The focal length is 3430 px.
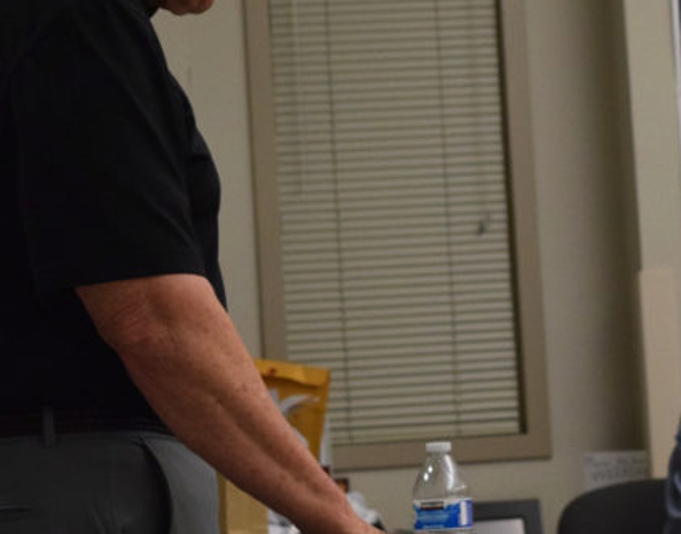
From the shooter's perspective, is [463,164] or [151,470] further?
[463,164]

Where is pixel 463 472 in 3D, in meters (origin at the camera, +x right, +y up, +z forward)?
(0.33, -0.55, 9.29)

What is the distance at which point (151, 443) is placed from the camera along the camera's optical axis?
122 inches

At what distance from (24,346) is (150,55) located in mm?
278

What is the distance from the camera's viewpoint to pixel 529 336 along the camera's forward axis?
9.37 metres

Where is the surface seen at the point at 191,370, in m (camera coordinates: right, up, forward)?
(-0.13, -0.09, 2.92)

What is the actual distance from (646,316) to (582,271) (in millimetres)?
559

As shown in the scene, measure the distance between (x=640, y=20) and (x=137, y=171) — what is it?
21.0 ft

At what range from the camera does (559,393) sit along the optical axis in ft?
30.9

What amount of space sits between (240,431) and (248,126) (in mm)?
6405

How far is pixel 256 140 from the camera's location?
9289mm

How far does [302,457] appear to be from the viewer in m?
2.97

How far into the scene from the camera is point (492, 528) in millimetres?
8904

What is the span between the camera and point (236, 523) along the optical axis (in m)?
6.74

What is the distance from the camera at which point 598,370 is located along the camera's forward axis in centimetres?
948

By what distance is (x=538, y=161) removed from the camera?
9519 mm

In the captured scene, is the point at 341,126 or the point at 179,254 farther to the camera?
the point at 341,126

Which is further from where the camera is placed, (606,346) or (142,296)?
(606,346)

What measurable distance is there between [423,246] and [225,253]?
55 cm

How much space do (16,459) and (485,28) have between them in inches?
261

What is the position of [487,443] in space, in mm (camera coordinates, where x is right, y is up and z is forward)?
(398, -476, 9290)
